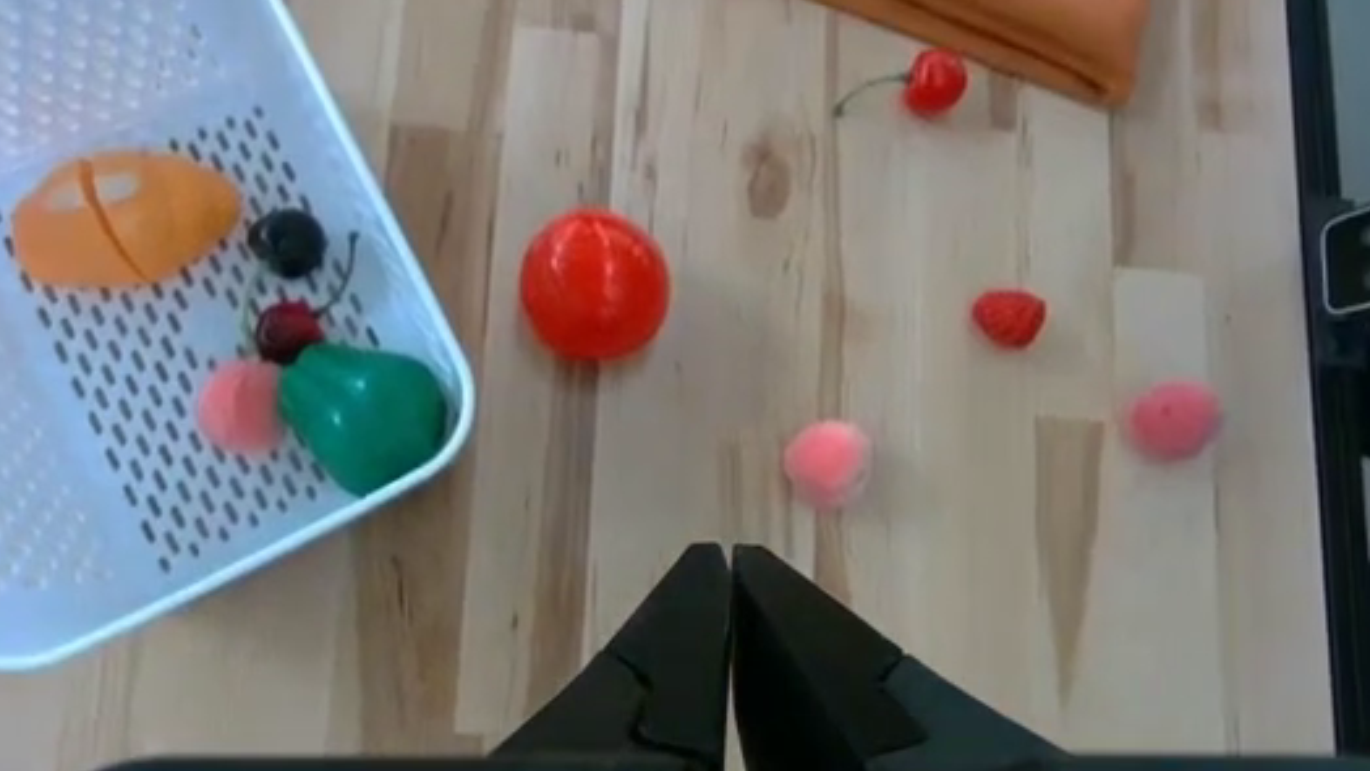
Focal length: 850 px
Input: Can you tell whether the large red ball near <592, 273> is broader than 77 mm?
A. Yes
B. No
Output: B. No
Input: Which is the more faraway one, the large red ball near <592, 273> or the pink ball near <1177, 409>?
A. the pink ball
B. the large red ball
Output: A. the pink ball
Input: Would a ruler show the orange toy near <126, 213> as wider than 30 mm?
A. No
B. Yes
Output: B. Yes
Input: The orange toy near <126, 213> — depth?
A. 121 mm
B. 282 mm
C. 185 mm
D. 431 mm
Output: B. 282 mm
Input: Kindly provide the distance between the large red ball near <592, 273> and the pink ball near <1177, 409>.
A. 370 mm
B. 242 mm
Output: B. 242 mm
